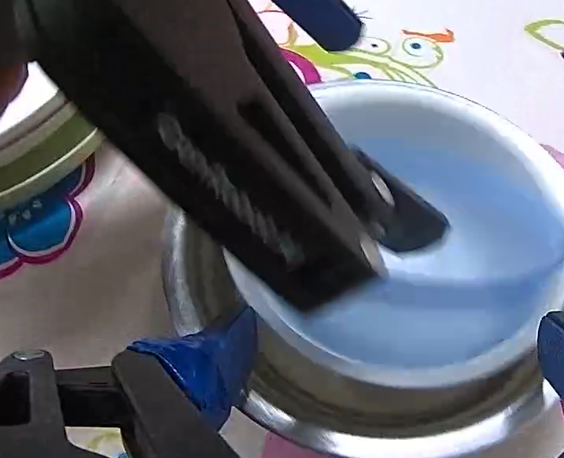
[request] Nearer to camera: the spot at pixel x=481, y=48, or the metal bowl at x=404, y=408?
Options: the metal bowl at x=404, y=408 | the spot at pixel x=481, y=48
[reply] the metal bowl at x=404, y=408
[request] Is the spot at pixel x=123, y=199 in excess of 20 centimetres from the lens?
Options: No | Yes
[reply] Yes
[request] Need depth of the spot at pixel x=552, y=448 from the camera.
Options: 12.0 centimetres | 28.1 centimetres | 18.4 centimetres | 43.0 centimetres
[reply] 18.4 centimetres
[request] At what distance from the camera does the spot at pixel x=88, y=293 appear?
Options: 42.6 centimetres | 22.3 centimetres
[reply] 22.3 centimetres
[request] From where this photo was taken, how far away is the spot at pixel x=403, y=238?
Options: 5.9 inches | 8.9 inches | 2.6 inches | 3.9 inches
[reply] 5.9 inches
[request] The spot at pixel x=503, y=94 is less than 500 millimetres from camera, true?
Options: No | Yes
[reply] Yes
